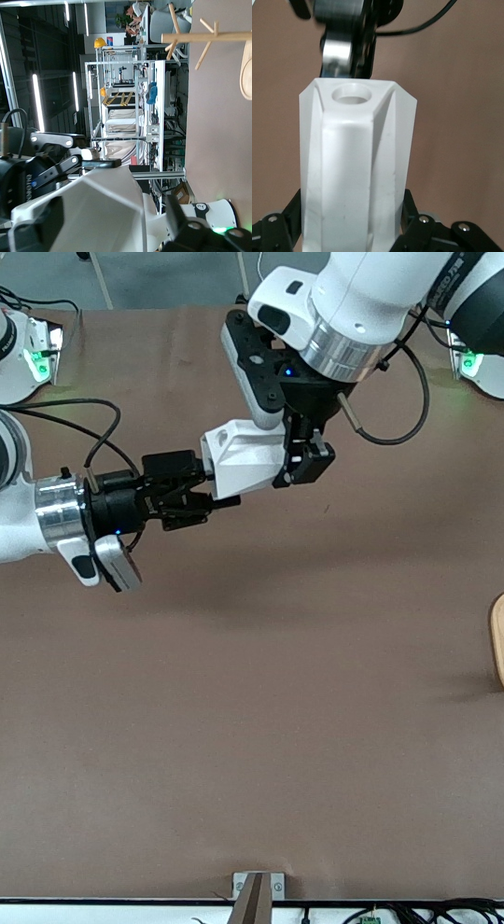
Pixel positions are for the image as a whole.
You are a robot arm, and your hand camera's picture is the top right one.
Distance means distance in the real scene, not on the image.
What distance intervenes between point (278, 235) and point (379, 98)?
83mm

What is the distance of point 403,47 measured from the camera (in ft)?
2.076

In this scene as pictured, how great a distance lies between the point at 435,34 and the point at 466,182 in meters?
0.454

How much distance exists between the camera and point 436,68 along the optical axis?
62.4 cm

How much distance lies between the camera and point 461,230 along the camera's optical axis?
103 mm

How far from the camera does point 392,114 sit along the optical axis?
0.116m

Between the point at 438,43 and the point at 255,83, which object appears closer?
the point at 255,83

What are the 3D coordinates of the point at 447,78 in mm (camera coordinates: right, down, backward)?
(206, -141, -618)

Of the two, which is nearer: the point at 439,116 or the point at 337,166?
the point at 337,166

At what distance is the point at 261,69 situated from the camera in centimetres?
59.1

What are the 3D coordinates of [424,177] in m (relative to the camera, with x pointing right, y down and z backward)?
(0.126, 0.138, -0.555)

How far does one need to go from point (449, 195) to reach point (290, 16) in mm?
719

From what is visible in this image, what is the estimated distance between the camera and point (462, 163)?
56.8cm

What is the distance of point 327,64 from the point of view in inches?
7.35

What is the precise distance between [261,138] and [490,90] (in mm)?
676

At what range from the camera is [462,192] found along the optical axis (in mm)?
553

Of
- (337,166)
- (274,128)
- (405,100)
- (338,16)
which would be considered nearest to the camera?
(337,166)
